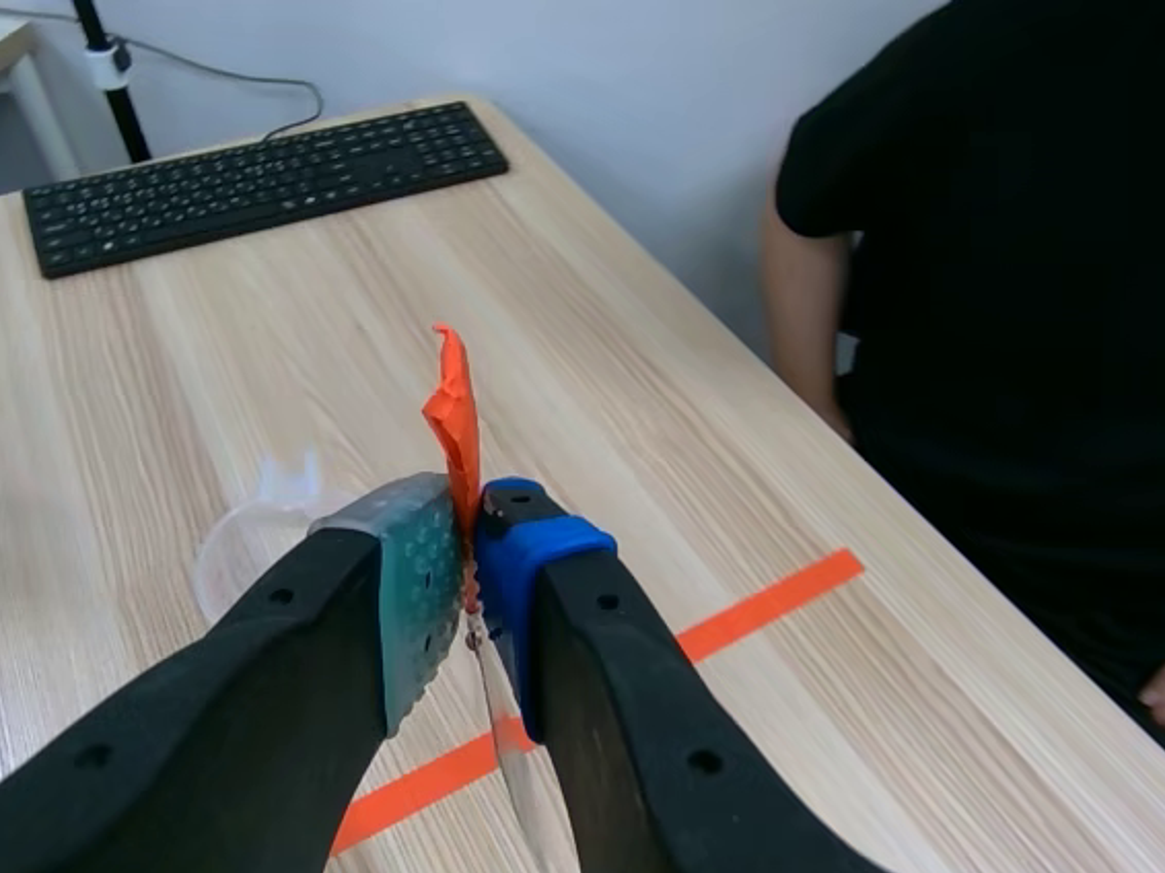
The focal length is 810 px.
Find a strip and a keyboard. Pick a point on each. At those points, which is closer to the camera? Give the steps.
Strip: at (474, 760), depth ≈ 42.6 cm
Keyboard: at (175, 204), depth ≈ 68.7 cm
Compare the depths: 42.6 < 68.7
Closer to the camera: strip
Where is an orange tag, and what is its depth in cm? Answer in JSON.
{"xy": [449, 431], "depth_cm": 11.8}
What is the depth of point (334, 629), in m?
0.089
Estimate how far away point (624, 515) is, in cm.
53.0
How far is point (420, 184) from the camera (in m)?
0.735
